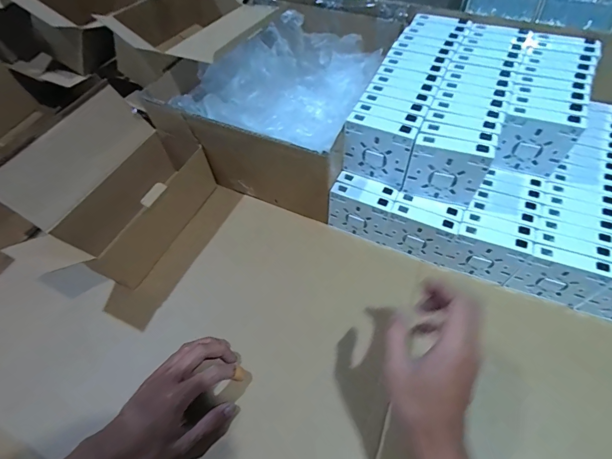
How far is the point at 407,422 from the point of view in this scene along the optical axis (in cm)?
28.3

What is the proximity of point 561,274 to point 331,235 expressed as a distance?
0.298 metres

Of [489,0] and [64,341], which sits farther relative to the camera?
[489,0]

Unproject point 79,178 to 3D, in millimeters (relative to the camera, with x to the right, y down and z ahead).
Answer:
(-311, -69, 468)

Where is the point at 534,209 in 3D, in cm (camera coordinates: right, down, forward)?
(29.6, -2.6, 44.3)

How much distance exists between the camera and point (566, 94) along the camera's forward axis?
424mm

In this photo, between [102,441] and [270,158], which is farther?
[270,158]

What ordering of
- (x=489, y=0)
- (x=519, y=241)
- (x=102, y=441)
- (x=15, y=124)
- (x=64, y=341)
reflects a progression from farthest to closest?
(x=489, y=0) > (x=15, y=124) > (x=64, y=341) > (x=519, y=241) > (x=102, y=441)

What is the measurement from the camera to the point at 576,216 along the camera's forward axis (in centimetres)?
43.4

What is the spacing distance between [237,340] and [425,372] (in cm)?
25.5

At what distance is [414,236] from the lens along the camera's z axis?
1.542 ft

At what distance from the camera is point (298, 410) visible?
406 mm

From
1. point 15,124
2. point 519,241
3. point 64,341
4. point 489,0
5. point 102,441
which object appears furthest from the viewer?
point 489,0

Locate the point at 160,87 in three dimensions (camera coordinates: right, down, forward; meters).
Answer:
(-0.225, -0.219, 0.527)

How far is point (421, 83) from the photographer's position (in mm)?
448

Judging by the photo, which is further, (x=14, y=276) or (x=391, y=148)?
(x=14, y=276)

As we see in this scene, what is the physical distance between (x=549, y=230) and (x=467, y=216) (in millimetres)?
96

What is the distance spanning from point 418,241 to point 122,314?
0.424 m

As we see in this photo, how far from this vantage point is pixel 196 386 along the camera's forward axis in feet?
1.223

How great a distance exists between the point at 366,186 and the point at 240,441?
1.147 feet

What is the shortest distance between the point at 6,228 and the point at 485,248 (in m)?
0.723

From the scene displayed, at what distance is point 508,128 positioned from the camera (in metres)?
0.433

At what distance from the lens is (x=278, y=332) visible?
18.08 inches
